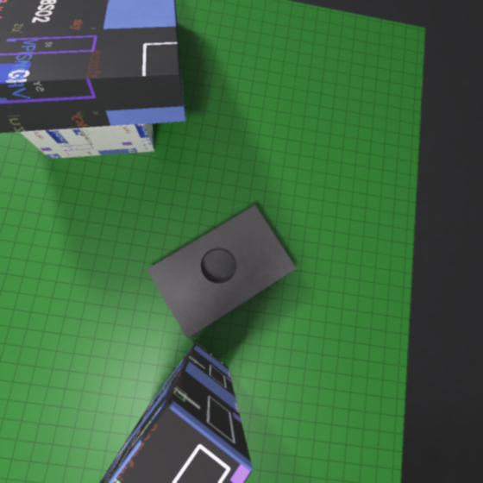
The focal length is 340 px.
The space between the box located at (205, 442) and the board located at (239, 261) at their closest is 7 millimetres.
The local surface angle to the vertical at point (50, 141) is 0°.
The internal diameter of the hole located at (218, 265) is 32 millimetres.
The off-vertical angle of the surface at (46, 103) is 24°.
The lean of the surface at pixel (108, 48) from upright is 66°.
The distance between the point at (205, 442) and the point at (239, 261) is 197 millimetres.
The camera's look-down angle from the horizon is 79°.
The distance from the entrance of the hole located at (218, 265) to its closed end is 15 millimetres.
